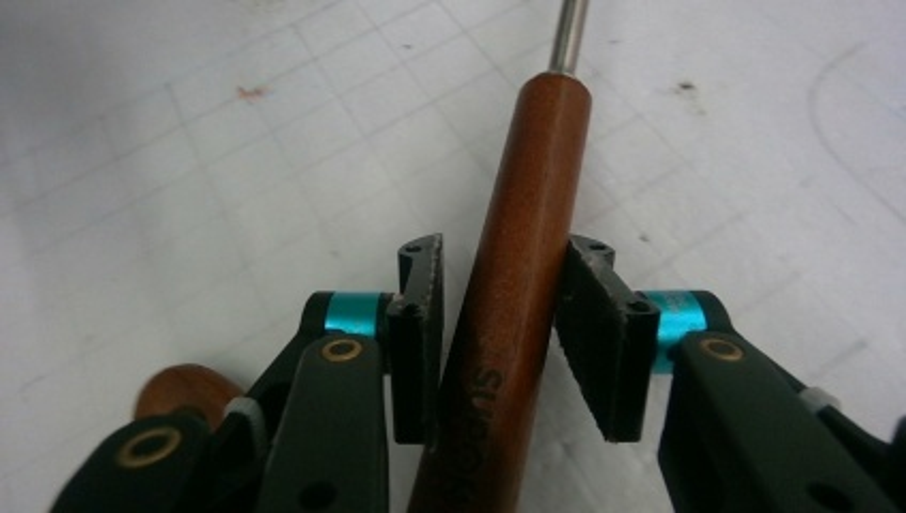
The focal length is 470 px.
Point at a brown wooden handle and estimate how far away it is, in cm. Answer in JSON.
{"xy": [524, 246], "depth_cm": 8.1}
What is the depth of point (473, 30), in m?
0.155
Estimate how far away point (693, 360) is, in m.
0.062
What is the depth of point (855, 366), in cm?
10.5
